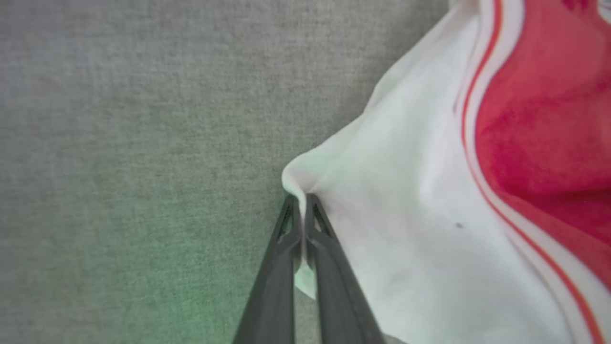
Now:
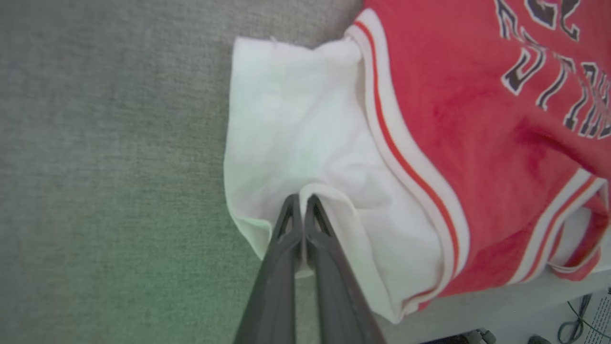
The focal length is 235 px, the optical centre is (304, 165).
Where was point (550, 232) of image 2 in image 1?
out of view
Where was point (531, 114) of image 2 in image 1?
out of view
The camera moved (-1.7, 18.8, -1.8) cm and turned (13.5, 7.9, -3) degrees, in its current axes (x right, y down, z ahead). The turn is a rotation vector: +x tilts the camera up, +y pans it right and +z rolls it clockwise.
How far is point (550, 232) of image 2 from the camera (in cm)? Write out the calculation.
In image 1: out of view, so can't triangulate
Depth by eye ≈ 14.4 cm
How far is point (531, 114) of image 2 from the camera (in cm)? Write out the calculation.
In image 1: out of view, so can't triangulate
Depth by eye ≈ 13.7 cm
